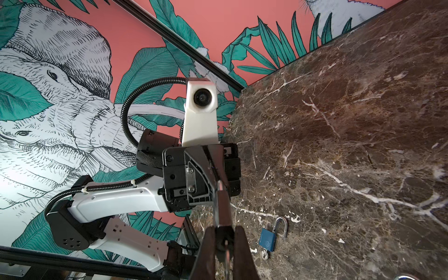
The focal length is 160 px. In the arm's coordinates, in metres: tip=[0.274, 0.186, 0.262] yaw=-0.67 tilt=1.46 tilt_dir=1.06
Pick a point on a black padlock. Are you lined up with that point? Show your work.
Black padlock: at (224, 236)
Going straight down, the gripper lands: below the picture
Error right in the picture ≈ 0.009 m
Error up in the picture ≈ -0.005 m (as if seen from straight overhead; perspective puts the point's pixel above the landing spot)
Picture right, in the arm's axes = (cos(yaw), sin(yaw)) = (cos(-0.67), sin(-0.67)) = (0.784, -0.621)
Picture up, in the arm's axes = (-sin(yaw), cos(yaw)) = (0.621, 0.784)
Move = error right * picture right + error up * picture up = 0.009 * (0.784, -0.621) + (-0.005) * (0.621, 0.784) = (0.004, -0.010) m
Goal = tip + move = (0.274, 0.186) + (0.004, -0.010) = (0.278, 0.176) m
Length of the move = sqrt(0.004^2 + (-0.010)^2) = 0.011 m
Lined up (within 0.02 m)? 0.011 < 0.02, so yes
